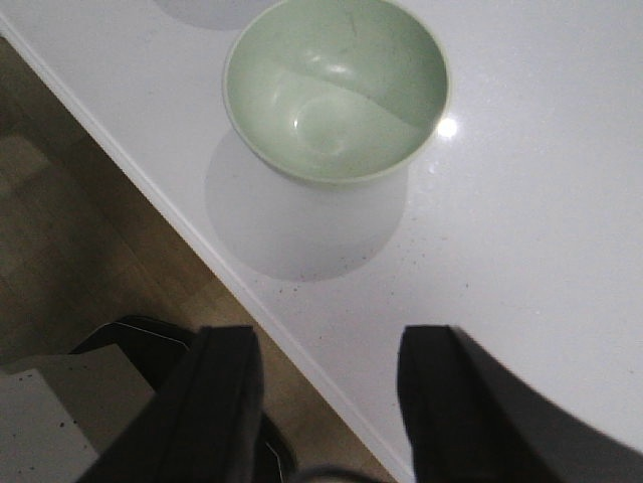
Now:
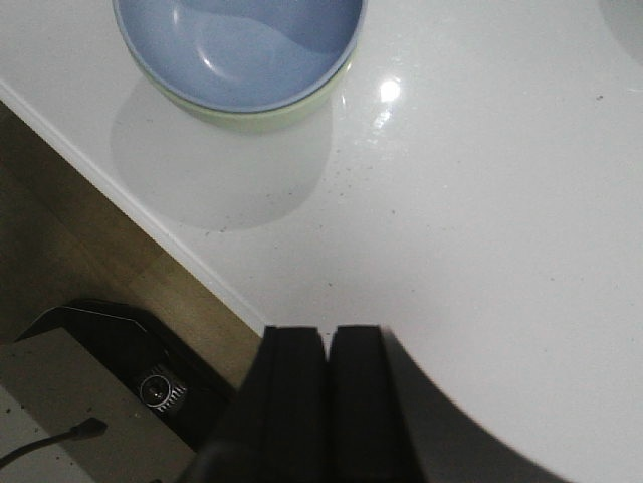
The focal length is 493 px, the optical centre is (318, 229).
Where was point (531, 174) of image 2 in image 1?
[615, 259]
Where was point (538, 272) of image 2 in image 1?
[616, 363]
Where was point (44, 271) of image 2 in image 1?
[103, 285]
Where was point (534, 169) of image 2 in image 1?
[618, 254]
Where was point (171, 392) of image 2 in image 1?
hidden
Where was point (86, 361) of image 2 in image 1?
[135, 380]
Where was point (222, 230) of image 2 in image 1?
[296, 288]
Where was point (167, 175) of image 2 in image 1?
[248, 229]
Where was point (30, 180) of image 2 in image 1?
[100, 197]
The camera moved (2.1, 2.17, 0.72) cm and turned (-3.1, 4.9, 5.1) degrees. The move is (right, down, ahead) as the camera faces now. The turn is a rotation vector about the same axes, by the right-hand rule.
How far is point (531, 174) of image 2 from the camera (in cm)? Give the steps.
Match in image 1: (615, 259)
Lens distortion: small
Corrected for the turn = (615, 259) rotated by (3.1, -4.9, -5.1) degrees = (560, 208)
Disparity in y = 208 - 174 = 34 px
Pixels from centre = 208 - 229 = -21 px
Depth = (focal length * move down - pixels from centre * move ahead) / disparity = (493 * 2.17 - (-21) * 0.72) / 34 = (1069.81 - (-15.12)) / 34 = 1084.93 / 34 = 31.9 cm
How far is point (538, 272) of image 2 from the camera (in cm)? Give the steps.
Match in image 1: (616, 363)
Lens distortion: small
Corrected for the turn = (616, 363) rotated by (3.1, -4.9, -5.1) degrees = (567, 306)
Disparity in y = 306 - 272 = 34 px
Pixels from centre = 306 - 229 = 77 px
Depth = (focal length * move down - pixels from centre * move ahead) / disparity = (493 * 2.17 - 77 * 0.72) / 34 = (1069.81 - 55.44) / 34 = 1014.37 / 34 = 29.8 cm
